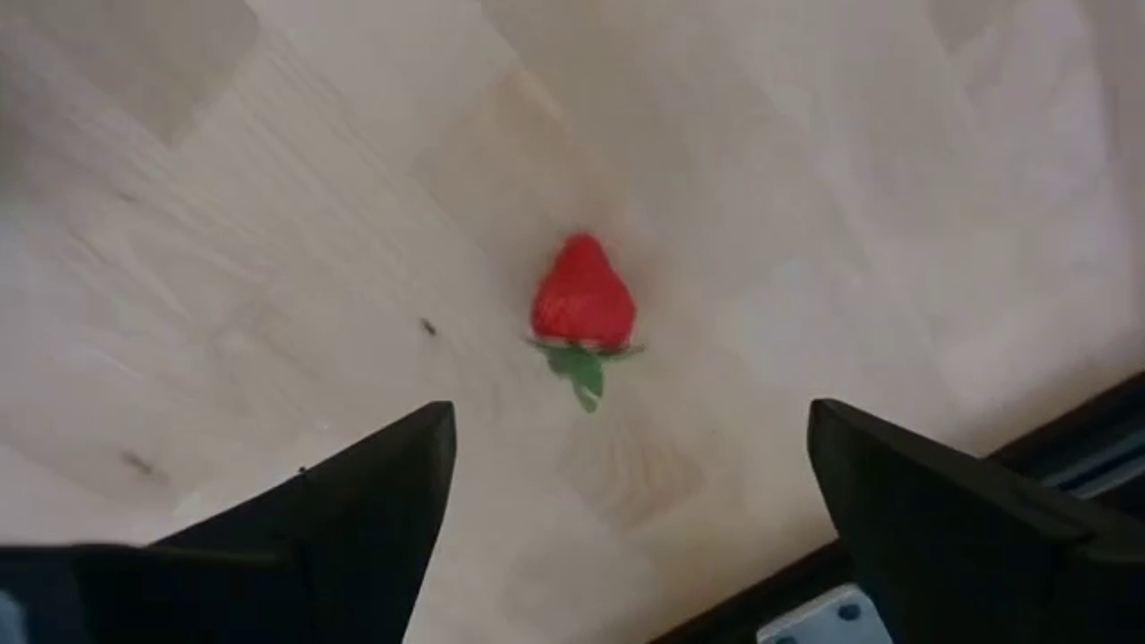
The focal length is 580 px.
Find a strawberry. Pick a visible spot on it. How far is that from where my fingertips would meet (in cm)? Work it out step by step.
Where the fingertips would meet: pixel (631, 422), depth ≈ 10.9 cm
Strawberry: pixel (582, 301), depth ≈ 17.0 cm
Forward = object depth - fingertip depth = 17.0 - 10.9 = 6.1 cm
Right of the fingertips ≈ -0.8 cm
Down from the fingertips ≈ -2.5 cm
Distance = sqrt(forward^2 + right^2 + down^2) = sqrt(6.1^2 + (-0.8)^2 + (-2.5)^2) = 6.6 cm
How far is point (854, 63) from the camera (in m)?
0.17
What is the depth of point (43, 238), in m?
0.18
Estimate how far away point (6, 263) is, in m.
0.18
